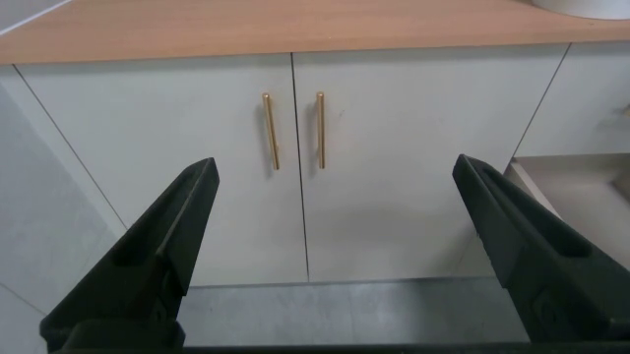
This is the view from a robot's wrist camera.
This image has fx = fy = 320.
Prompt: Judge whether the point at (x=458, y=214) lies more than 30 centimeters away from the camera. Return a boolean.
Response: true

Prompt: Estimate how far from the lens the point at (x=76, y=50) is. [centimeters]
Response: 42.3 centimeters

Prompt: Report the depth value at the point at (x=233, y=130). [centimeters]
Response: 52.3 centimeters

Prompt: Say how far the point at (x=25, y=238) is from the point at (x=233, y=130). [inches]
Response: 14.3 inches

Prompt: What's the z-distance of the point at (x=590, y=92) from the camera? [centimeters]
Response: 50.9 centimeters

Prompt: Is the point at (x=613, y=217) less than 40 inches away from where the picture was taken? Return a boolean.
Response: true

